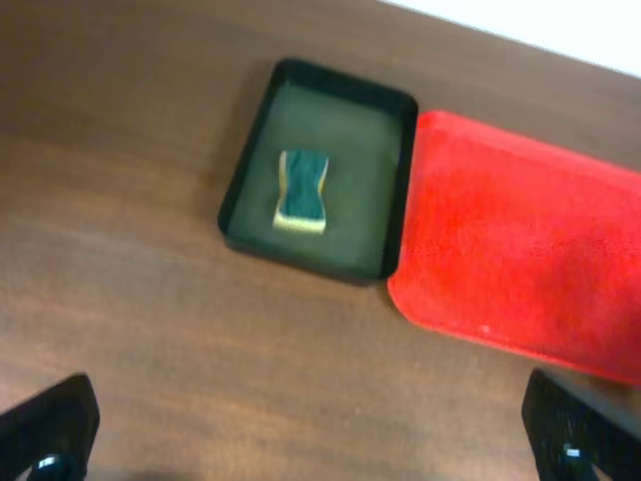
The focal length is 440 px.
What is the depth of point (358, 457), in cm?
38.5
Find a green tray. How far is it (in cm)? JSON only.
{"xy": [345, 147], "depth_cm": 53.6}
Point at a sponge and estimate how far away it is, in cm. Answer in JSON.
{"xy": [302, 190], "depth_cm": 46.4}
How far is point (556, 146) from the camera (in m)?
0.615
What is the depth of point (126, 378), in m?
0.378
